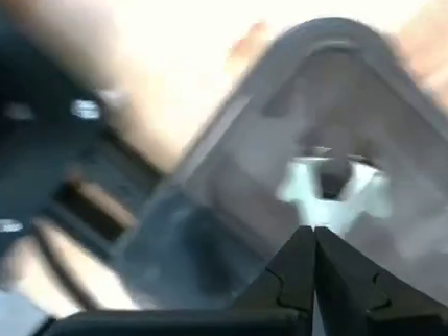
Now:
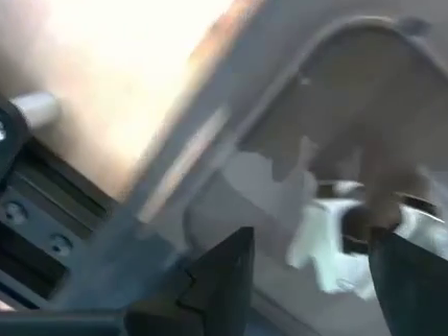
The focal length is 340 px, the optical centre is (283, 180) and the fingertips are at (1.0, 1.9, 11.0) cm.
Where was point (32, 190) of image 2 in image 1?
[105, 156]
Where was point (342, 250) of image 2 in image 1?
[316, 196]
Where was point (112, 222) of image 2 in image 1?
[160, 184]
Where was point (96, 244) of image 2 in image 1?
[149, 199]
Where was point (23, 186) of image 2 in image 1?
[99, 153]
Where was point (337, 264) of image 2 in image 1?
[316, 205]
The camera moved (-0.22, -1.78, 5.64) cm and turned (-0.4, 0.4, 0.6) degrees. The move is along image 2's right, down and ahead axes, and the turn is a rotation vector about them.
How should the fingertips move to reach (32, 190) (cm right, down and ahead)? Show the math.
Same point in image 1: (105, 156)
Lens distortion: small
Corrected for the turn = (105, 156) rotated by (0.4, -0.4, -0.6) degrees = (102, 155)
Shift in x = 102 - 32 = 70 px
Pixels from centre = 102 - 283 = -181 px
Depth = (focal length * move right - pixels from centre * move ahead) / shift = (340 * (-0.22) - (-181) * 5.64) / 70 = (-74.8 - (-1020.84)) / 70 = 946.04 / 70 = 13.5 cm
Right of the camera = (x - centre x) * depth / focal length = (32 - 283) * 13.5 / 340 = -10.0 cm
Down from the camera = (y - centre y) * depth / focal length = (190 - 180) * 13.5 / 340 = 0.4 cm
From the fingertips = (right, down, depth) - fingertips = (-10.0, 0.4, 13.5) - (1.0, 1.9, 11.0) = (-11.0, -1.5, 2.5) cm
Between the fingers? no
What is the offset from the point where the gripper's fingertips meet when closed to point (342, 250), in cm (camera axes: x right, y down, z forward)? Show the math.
Same point in image 1: (316, 196)
Lens distortion: small
Corrected for the turn = (316, 196) rotated by (0.4, -0.4, -0.6) degrees = (314, 193)
Shift in y = 193 - 250 = -57 px
Pixels from centre = 193 - 180 = 13 px
Depth = (focal length * move down - pixels from centre * move ahead) / shift = (340 * (-1.78) - 13 * 5.64) / (-57) = (-605.2 - 73.32) / (-57) = -678.52 / (-57) = 11.9 cm
Right of the camera = (x - centre x) * depth / focal length = (342 - 283) * 11.9 / 340 = 2.1 cm
Down from the camera = (y - centre y) * depth / focal length = (250 - 180) * 11.9 / 340 = 2.5 cm
From the fingertips = (right, down, depth) - fingertips = (2.1, 2.5, 11.9) - (1.0, 1.9, 11.0) = (1.1, 0.6, 0.9) cm
Between the fingers? maybe
